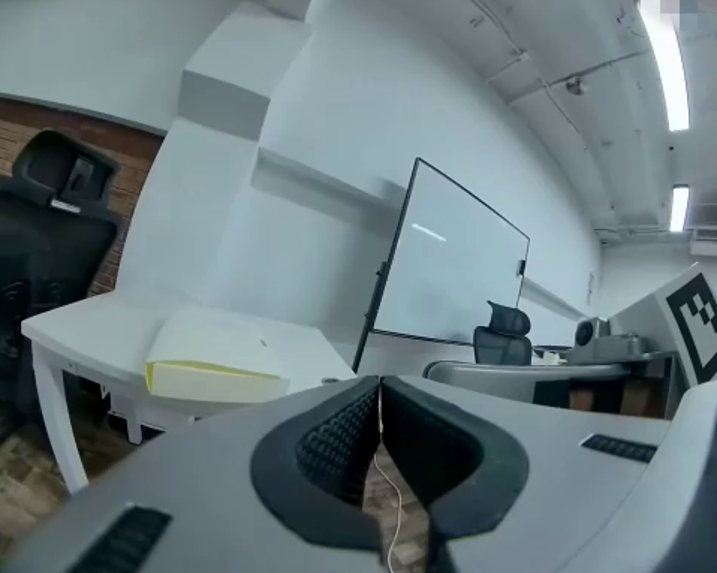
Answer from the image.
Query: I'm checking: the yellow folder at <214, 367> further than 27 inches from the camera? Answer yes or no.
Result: no
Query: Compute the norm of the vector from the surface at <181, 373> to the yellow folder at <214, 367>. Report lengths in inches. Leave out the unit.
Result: 2.1
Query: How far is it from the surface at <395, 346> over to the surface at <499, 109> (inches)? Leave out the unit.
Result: 87.5
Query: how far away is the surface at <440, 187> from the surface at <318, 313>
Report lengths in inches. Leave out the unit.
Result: 37.5
